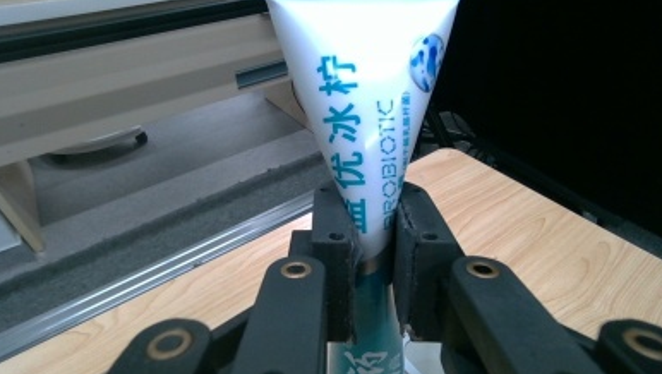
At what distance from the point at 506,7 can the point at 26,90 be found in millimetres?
1394

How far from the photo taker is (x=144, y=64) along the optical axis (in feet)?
3.756

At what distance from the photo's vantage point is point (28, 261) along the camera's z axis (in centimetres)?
119.5

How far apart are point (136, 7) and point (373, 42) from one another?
97.8 centimetres

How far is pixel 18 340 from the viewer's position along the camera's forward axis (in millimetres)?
995

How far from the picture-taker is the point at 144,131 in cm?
175.2

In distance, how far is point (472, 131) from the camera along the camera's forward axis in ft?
4.890

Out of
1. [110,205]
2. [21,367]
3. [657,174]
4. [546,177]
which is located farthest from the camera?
[110,205]

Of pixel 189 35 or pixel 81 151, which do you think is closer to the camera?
pixel 189 35

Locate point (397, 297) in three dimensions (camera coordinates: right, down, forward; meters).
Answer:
(0.016, 0.027, 0.092)

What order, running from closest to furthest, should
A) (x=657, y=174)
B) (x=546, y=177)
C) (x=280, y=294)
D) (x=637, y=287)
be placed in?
(x=280, y=294) → (x=637, y=287) → (x=657, y=174) → (x=546, y=177)

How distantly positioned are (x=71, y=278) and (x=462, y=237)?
1220 millimetres

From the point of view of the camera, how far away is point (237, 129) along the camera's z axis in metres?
1.812

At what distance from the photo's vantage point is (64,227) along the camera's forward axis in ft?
4.285

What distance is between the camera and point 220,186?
147.3cm

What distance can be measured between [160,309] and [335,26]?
366 millimetres

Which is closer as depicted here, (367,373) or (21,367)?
(367,373)

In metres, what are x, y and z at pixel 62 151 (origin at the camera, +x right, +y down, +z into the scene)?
(-1.134, -0.148, 1.557)

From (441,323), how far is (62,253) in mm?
1467

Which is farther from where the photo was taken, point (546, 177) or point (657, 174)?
point (546, 177)

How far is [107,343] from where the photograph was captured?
0.332m

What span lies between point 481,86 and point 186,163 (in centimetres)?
121.9

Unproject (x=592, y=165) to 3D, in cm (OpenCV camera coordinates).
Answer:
(79.7, -6.5, 113.0)
